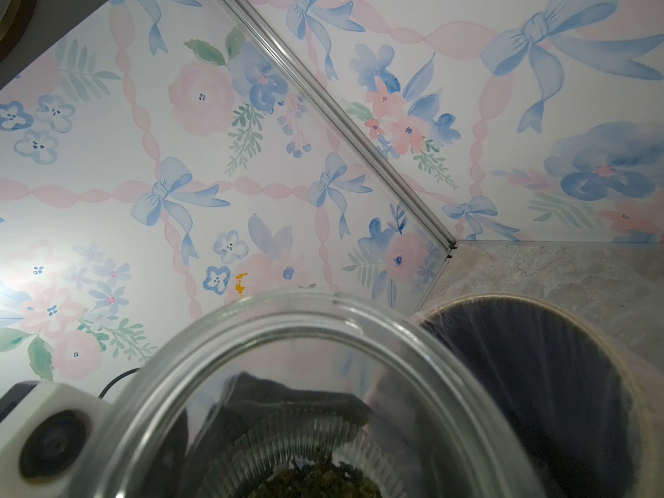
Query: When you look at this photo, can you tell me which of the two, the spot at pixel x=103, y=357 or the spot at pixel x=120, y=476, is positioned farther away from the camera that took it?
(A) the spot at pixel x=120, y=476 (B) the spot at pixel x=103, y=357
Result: (B)
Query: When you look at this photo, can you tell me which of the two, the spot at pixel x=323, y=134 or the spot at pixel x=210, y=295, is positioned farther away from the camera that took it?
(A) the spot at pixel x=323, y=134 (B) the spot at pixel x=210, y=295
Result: (A)
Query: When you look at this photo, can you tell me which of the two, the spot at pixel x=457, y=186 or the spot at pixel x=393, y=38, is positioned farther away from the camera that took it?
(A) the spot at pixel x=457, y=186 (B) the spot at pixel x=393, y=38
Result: (A)
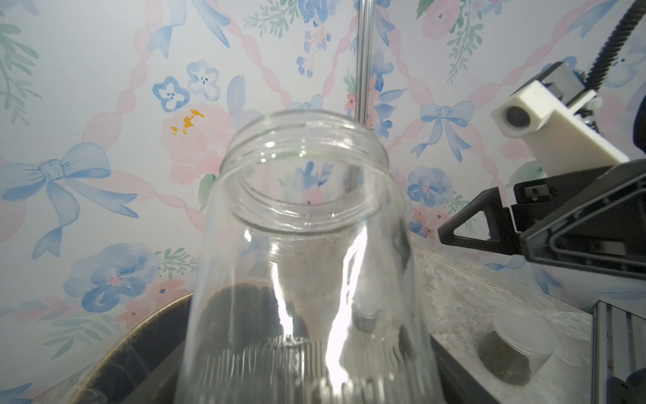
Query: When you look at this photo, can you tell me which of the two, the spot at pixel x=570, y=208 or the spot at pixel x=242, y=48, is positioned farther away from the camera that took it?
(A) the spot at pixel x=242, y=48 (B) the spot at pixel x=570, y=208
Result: (A)
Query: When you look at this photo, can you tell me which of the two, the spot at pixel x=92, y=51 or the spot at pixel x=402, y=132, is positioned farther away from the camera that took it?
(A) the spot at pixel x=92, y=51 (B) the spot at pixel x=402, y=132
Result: (B)
